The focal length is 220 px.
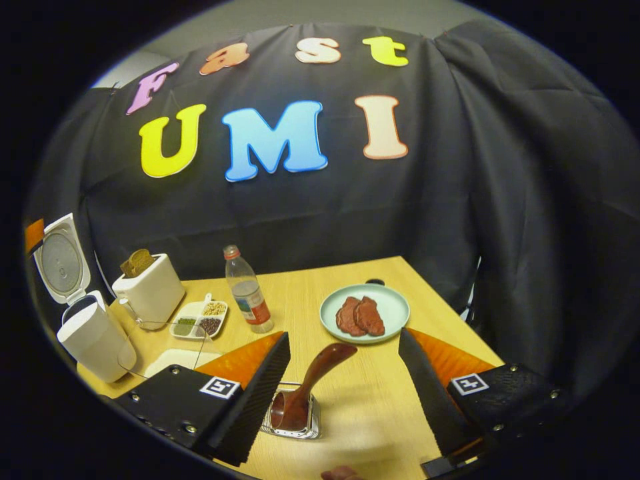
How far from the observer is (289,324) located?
502mm

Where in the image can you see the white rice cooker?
(93, 342)

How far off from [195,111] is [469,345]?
1263 mm

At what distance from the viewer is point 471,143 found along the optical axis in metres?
0.638

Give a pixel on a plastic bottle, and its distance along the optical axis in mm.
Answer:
(246, 290), 434 mm

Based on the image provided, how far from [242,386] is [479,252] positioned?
0.993 meters

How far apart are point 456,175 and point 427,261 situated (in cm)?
44.4

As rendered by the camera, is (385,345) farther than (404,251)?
No

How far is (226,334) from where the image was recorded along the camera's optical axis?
47.0cm

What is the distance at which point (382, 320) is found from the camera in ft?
1.498

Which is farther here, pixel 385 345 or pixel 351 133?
pixel 351 133

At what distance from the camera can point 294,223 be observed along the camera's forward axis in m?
0.806

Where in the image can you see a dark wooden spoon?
(315, 373)

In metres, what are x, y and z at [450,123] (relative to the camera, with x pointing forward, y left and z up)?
(0.657, -0.528, 0.568)

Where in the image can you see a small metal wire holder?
(307, 432)

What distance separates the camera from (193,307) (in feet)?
1.876

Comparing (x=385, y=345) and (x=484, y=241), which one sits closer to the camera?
(x=385, y=345)

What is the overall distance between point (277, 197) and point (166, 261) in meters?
0.472

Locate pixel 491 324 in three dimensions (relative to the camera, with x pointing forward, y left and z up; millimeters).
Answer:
(617, -703, -402)

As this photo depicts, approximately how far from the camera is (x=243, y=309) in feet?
1.467

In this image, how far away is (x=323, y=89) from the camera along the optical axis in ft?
2.163

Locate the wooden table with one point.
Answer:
[381,407]
